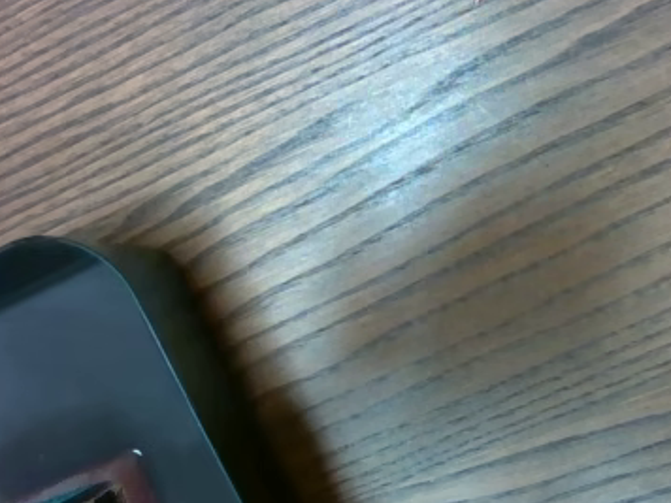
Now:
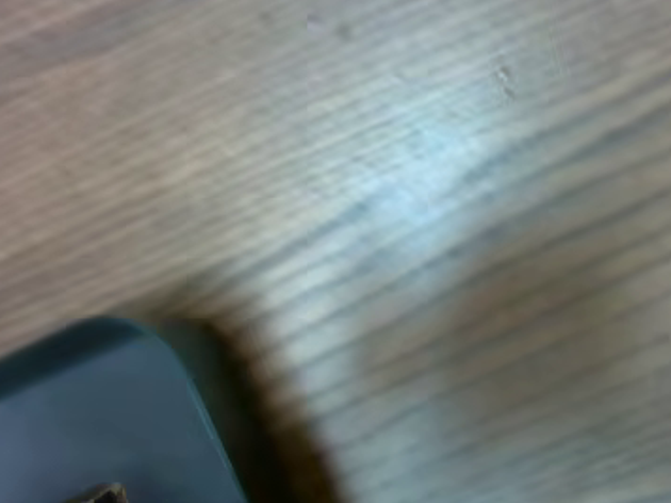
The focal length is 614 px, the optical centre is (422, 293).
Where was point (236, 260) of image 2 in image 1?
[191, 183]
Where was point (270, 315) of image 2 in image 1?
[230, 241]
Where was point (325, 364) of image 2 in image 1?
[289, 292]
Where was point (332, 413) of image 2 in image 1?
[299, 344]
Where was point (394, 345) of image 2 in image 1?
[362, 270]
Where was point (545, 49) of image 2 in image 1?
out of view
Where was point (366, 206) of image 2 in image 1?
[328, 121]
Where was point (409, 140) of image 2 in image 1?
[373, 48]
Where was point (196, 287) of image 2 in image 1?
[150, 212]
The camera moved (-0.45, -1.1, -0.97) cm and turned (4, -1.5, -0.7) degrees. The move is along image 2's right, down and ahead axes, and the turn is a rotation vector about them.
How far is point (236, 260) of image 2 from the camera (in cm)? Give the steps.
In image 1: (191, 183)
Lens distortion: small
With the camera's turn undone = (191, 183) rotated by (-4, 1.5, 0.7) degrees = (212, 225)
Parallax in y = 225 - 260 = -35 px
Pixels from centre = 225 - 293 = -68 px
Depth = (focal length * move down - pixels from centre * move ahead) / parallax = (614 * (-1.1) - (-68) * (-0.97)) / (-35) = (-675.4 - 65.96) / (-35) = -741.36 / (-35) = 21.2 cm
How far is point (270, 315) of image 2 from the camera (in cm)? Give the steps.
In image 1: (230, 241)
Lens distortion: small
With the camera's turn undone = (230, 241) rotated by (-4, 1.5, 0.7) degrees = (249, 282)
Parallax in y = 282 - 315 = -33 px
Pixels from centre = 282 - 293 = -11 px
Depth = (focal length * move down - pixels from centre * move ahead) / parallax = (614 * (-1.1) - (-11) * (-0.97)) / (-33) = (-675.4 - 10.67) / (-33) = -686.07 / (-33) = 20.8 cm
